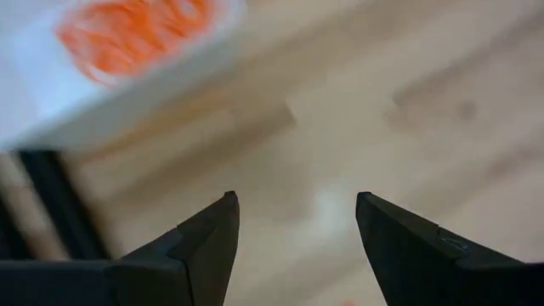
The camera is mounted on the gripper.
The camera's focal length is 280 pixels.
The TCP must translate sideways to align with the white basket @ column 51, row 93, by 212 millimetres left.
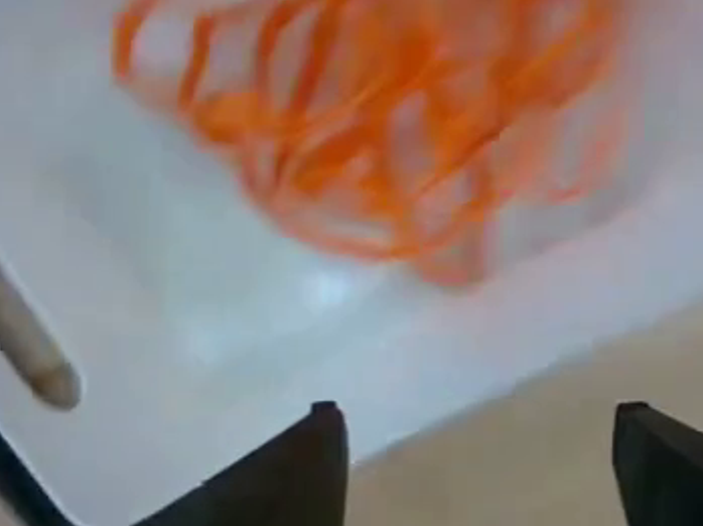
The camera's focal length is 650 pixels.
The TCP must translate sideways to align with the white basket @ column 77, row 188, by 124 millimetres left.
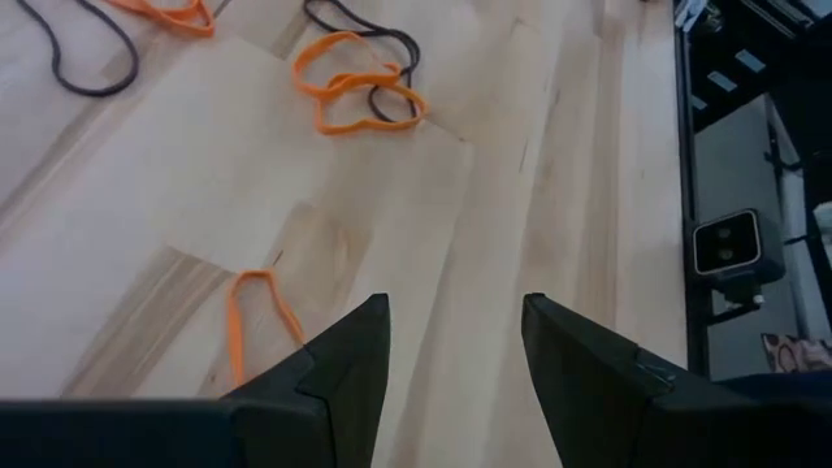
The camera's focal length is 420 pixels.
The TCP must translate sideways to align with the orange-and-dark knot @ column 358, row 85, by 49 millimetres left.
